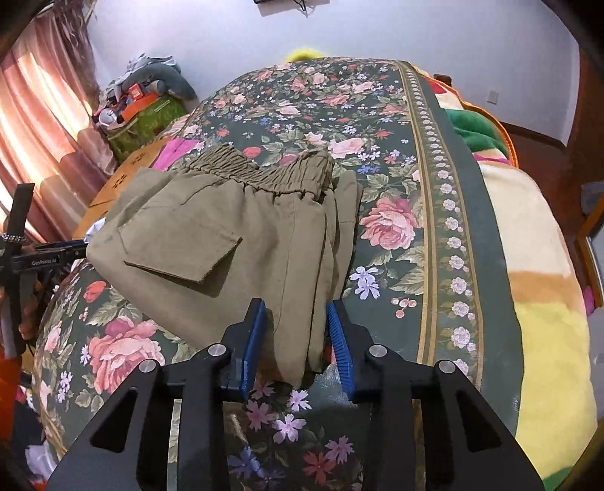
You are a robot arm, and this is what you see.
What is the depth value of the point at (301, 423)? 8.5 cm.
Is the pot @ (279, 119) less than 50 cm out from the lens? Can't see any pot.
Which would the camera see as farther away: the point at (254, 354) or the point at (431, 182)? The point at (431, 182).
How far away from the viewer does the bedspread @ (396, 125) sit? 27.3 cm.
